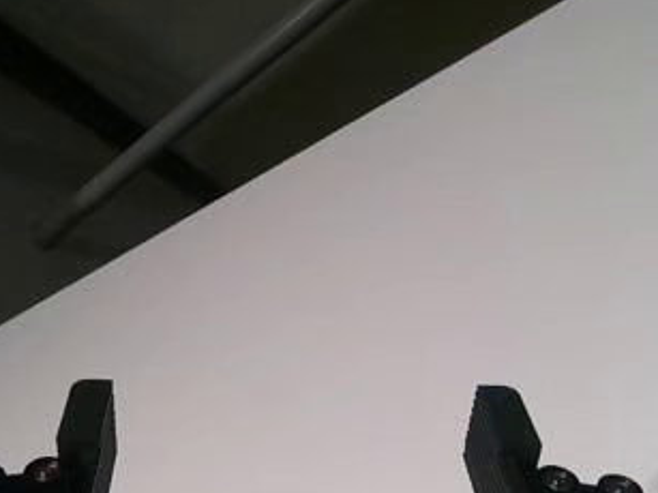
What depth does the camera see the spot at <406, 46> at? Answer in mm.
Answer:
978 mm
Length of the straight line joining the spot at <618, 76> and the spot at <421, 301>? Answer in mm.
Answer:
115 mm
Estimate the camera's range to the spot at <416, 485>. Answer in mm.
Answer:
317 mm
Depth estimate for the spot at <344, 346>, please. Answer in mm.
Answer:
370 mm
